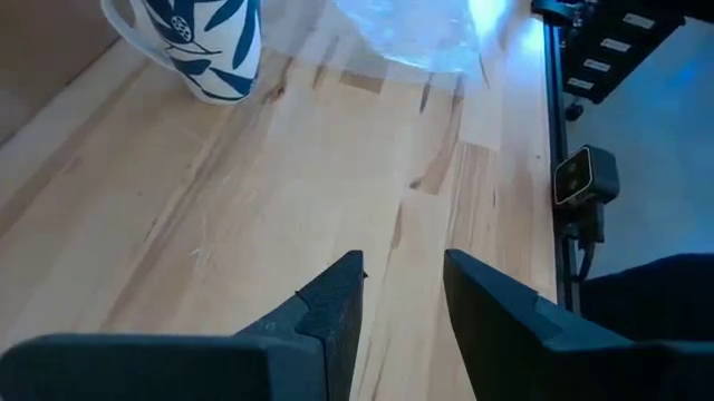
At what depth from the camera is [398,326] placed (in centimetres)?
25.6

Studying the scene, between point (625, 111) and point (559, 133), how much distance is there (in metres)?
1.61

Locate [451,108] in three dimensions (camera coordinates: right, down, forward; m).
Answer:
(0.095, -0.099, 0.378)

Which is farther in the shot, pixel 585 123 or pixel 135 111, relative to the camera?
pixel 585 123

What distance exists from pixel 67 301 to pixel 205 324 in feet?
0.29

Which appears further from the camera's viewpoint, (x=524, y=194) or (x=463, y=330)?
(x=524, y=194)

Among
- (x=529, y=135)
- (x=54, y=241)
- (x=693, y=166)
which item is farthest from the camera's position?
(x=693, y=166)

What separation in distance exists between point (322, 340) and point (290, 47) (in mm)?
379

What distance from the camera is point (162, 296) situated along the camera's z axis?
0.791ft

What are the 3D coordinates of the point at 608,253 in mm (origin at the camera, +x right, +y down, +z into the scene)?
(844, 171, 1216)

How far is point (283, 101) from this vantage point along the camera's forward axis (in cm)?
34.4

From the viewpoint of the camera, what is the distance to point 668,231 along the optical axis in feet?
4.28

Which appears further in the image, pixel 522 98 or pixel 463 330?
pixel 522 98

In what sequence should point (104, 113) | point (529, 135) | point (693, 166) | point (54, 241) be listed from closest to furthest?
1. point (54, 241)
2. point (104, 113)
3. point (529, 135)
4. point (693, 166)

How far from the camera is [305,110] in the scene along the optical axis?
1.125 feet

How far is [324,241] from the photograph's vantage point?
0.28m

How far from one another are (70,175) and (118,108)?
72 millimetres

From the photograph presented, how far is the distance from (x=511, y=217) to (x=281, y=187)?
7.95 inches

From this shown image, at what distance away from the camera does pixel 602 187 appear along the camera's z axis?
0.945ft

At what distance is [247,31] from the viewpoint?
279 mm

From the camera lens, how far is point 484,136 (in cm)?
36.5

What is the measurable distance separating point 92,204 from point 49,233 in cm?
3.1

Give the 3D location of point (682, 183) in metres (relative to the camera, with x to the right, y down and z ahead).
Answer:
(1.299, -0.081, 1.441)
